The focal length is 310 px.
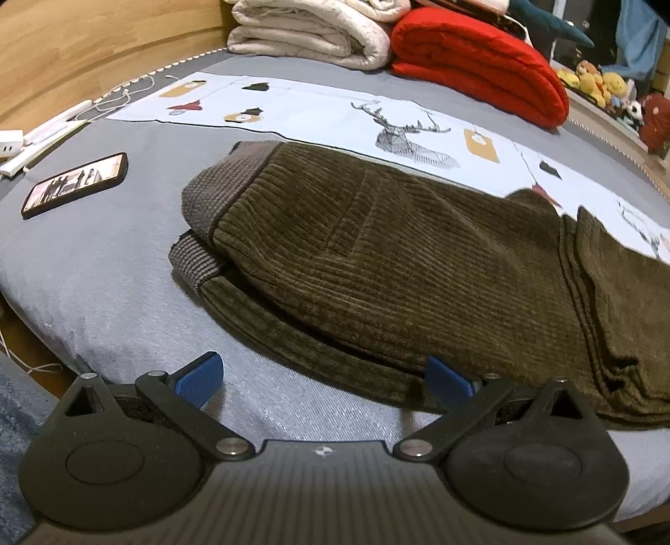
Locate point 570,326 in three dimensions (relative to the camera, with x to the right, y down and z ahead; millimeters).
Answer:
(217, 38, 218)

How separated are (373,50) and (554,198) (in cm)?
64.7

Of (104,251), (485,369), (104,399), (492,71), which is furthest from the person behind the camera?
(492,71)

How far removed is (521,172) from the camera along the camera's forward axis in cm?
43.9

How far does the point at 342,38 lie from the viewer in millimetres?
715

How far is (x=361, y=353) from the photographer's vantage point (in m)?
0.180

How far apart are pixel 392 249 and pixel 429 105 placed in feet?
1.798

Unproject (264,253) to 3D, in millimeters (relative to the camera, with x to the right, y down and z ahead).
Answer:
(-41, -20, 198)

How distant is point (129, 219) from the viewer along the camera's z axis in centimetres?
26.7

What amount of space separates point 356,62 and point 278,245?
2.704 feet

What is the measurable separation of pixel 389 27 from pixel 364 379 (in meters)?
1.009

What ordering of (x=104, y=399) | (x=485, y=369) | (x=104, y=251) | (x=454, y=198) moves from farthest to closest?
1. (x=454, y=198)
2. (x=104, y=251)
3. (x=485, y=369)
4. (x=104, y=399)

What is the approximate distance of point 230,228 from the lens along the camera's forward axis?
18.7 cm

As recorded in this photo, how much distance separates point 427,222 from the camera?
0.263 m

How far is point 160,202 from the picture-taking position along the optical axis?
11.24 inches

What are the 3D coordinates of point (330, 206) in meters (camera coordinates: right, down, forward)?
(0.001, -0.057, 0.229)

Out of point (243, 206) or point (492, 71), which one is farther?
point (492, 71)

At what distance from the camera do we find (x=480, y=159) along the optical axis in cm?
43.9

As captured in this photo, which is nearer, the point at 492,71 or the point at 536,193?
the point at 536,193

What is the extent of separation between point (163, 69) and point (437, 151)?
0.822m

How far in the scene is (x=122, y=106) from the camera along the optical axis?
48.1 cm

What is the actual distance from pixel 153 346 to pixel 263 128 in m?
0.353
